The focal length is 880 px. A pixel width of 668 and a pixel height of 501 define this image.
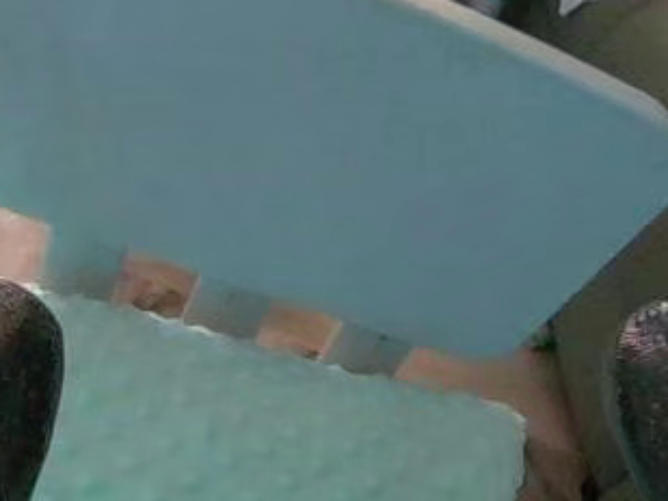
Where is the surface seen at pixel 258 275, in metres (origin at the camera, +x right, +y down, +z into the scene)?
(-0.043, 0.015, 0.500)

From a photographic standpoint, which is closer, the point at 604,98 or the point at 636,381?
the point at 636,381

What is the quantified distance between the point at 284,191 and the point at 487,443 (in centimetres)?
18.5

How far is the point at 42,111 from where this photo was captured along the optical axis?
0.44 metres

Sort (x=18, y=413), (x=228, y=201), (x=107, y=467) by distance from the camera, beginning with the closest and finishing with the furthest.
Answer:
1. (x=18, y=413)
2. (x=107, y=467)
3. (x=228, y=201)

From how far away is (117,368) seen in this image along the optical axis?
440 mm

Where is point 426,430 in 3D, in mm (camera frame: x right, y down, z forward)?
(51, 100, 490)

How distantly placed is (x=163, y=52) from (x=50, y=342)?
339mm

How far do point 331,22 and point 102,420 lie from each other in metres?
0.21

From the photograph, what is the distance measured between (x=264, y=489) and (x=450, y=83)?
0.21 m

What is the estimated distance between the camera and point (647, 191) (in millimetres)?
454

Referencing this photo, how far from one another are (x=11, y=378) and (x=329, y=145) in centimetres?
36.6

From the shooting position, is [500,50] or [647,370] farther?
[500,50]

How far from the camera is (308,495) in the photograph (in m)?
0.43

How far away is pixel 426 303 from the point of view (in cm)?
50.9

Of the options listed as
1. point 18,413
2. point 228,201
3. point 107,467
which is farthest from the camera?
point 228,201

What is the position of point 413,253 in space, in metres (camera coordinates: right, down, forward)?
(0.043, 0.002, 0.487)

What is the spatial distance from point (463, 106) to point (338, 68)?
63 millimetres

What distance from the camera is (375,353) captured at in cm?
54.1

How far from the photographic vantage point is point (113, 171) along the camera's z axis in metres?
0.46

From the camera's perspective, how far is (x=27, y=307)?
94 millimetres

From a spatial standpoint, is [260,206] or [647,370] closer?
[647,370]

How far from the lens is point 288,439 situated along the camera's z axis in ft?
1.47
